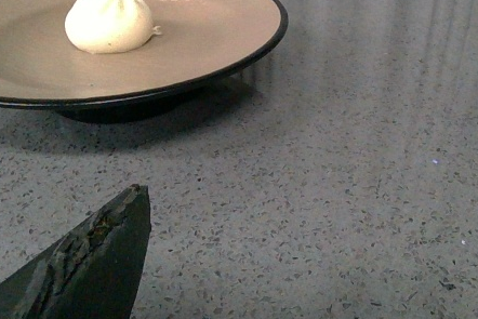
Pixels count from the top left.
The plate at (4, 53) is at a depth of 26.5 centimetres.
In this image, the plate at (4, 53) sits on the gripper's left.
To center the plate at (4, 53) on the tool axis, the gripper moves 18.0 centimetres to the left and 3.7 centimetres down.
